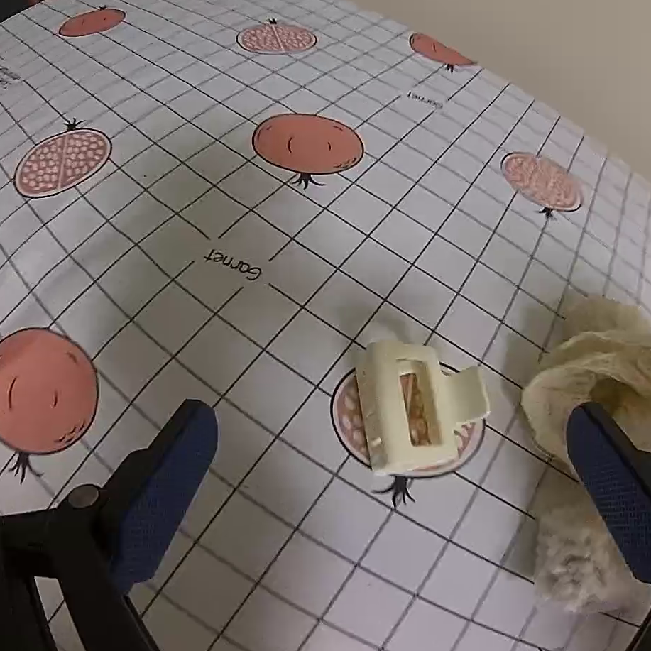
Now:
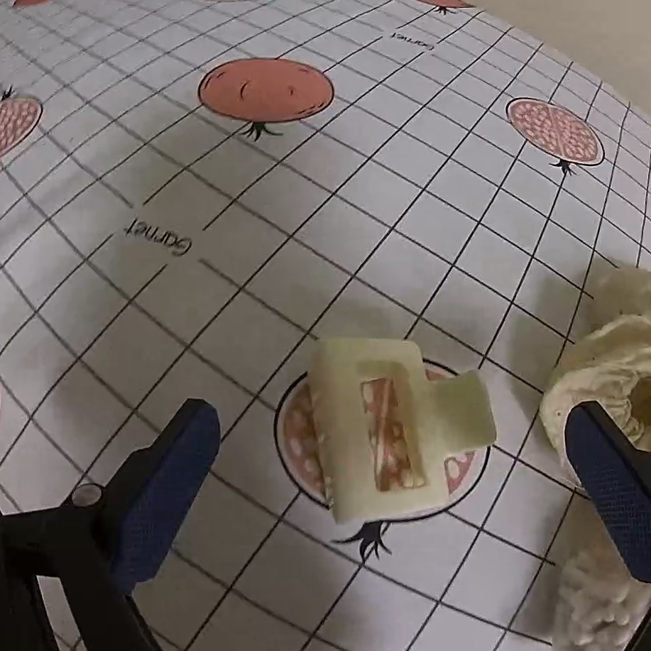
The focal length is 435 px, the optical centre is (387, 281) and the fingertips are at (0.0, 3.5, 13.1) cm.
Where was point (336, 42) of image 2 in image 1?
[362, 100]
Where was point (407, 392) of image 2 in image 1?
[429, 384]
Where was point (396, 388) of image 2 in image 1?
[419, 381]
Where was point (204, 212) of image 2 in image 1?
[268, 247]
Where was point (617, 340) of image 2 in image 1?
[580, 350]
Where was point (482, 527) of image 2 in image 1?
[480, 485]
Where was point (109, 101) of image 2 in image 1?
[174, 143]
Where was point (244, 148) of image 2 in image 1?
[296, 195]
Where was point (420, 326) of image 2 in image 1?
[434, 338]
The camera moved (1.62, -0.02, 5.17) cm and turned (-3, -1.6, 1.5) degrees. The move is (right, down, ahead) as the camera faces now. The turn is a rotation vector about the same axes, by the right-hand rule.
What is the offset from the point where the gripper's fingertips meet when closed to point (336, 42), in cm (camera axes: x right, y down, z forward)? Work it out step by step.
In image 1: (362, 100)
Lens distortion: too large to triangulate
Estimated depth ≈ 22.2 cm
Right of the camera ≈ -2.9 cm
Down from the camera ≈ -13.8 cm
From the fingertips = (right, down, depth) − fingertips = (-2.9, -13.8, 22.2) − (0.0, 3.5, 13.1) = (-2.9, -17.3, 9.1) cm
Between the fingers? no
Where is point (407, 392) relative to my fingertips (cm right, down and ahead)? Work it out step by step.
In image 1: (429, 384)
Lens distortion: small
Without the rotation = (429, 384) rotated by (3, 1.6, -1.5) degrees = (443, 359)
Disparity in x = 443 − 407 = 36 px
Pixels from centre = 443 − 387 = 56 px
Depth = (focal length × move right − pixels from centre × move ahead) / disparity = (435 × 1.62 − 56 × 5.17) / 36 = (704.7 − 289.52) / 36 = 415.18 / 36 = 11.5 cm
Right of the camera = (x − centre x) × depth / focal length = (407 − 387) × 11.5 / 435 = 0.5 cm
Down from the camera = (y − centre y) × depth / focal length = (392 − 281) × 11.5 / 435 = 2.9 cm
From the fingertips = (right, down, depth) − fingertips = (0.5, 2.9, 11.5) − (0.0, 3.5, 13.1) = (0.5, -0.6, -1.6) cm
Between the fingers? yes
